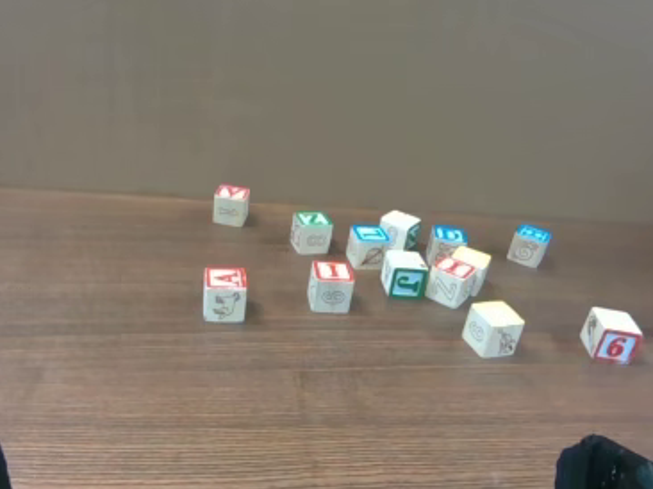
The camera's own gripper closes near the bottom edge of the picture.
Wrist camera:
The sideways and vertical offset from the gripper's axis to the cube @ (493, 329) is 144 millimetres right and 156 millimetres down.
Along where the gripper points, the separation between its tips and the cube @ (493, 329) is 285 millimetres.
